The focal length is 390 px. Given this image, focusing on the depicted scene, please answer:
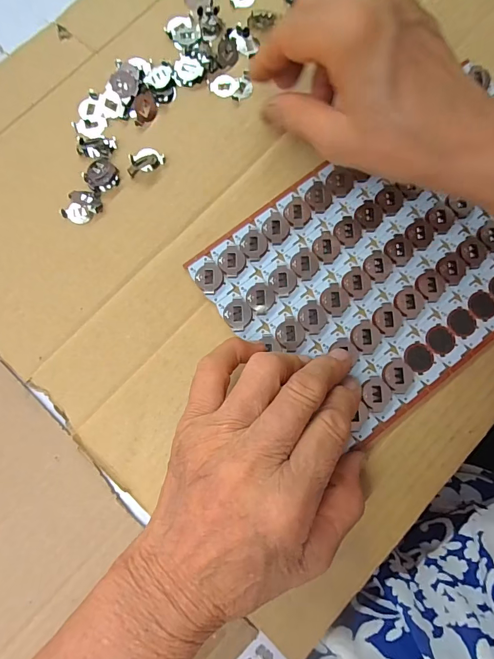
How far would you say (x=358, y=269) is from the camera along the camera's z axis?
0.25 meters

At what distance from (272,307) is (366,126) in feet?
0.36

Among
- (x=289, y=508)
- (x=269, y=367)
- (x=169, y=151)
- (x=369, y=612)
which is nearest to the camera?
(x=289, y=508)

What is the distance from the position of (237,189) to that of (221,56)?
0.10 meters

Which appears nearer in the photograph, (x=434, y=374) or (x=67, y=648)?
(x=67, y=648)

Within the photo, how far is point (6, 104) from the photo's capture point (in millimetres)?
277

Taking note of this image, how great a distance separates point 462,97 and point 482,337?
0.447 ft

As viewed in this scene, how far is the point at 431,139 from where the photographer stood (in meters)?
0.18

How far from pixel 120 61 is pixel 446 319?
0.28 m

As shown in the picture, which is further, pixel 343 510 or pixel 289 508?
pixel 343 510

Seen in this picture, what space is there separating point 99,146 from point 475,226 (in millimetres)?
257

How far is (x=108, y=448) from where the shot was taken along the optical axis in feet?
0.76

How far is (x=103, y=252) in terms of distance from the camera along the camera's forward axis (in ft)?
0.83

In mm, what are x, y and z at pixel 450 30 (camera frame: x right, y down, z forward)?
(149, -219, 286)

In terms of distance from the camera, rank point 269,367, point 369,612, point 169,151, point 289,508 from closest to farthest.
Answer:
1. point 289,508
2. point 269,367
3. point 369,612
4. point 169,151

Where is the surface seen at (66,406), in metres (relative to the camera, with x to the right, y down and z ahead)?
(-0.110, 0.047, 0.238)

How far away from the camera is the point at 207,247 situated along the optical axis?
0.25m

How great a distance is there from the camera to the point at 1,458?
23.2 centimetres

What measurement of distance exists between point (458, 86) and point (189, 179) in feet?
0.53

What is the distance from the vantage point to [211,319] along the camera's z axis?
9.70 inches

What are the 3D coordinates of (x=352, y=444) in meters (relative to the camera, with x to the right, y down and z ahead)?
(0.062, 0.069, 0.232)

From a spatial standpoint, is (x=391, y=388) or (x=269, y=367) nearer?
(x=269, y=367)

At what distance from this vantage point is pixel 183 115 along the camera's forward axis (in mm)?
274
